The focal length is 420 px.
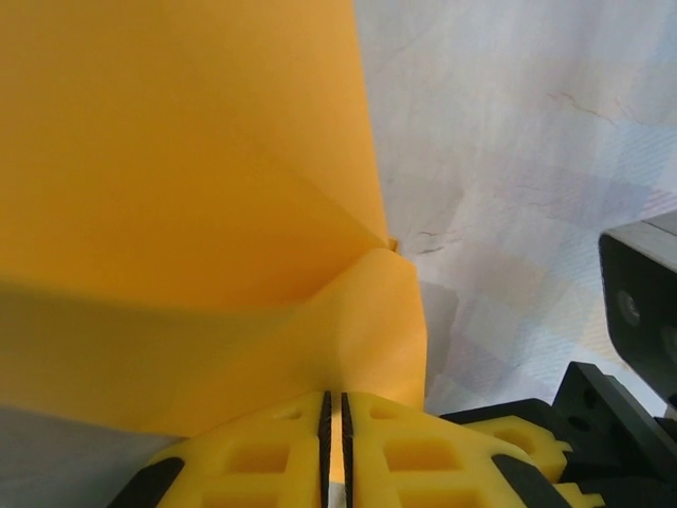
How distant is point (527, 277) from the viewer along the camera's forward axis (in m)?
0.156

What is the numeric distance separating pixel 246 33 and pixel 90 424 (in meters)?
0.056

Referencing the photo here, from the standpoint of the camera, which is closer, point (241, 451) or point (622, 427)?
point (241, 451)

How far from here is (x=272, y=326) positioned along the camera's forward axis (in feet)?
0.233

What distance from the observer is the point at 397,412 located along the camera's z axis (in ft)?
0.254

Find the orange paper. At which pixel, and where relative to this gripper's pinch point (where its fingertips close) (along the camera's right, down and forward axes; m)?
(181, 159), offset (-0.020, -0.047, -0.041)

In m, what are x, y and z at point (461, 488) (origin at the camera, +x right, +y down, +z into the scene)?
(0.018, 0.032, 0.057)

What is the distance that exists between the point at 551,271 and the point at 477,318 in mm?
59

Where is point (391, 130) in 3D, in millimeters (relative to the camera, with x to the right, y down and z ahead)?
(11, -22, 75)

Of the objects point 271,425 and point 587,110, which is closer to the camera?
point 271,425

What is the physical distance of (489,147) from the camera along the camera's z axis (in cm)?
10.0

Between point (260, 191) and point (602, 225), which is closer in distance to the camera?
point (260, 191)

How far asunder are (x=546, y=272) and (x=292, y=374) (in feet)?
0.436

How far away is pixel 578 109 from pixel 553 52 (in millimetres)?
32

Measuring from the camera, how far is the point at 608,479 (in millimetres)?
107

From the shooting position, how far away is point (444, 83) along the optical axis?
0.261 ft

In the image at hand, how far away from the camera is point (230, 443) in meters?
0.068

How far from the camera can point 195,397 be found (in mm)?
66
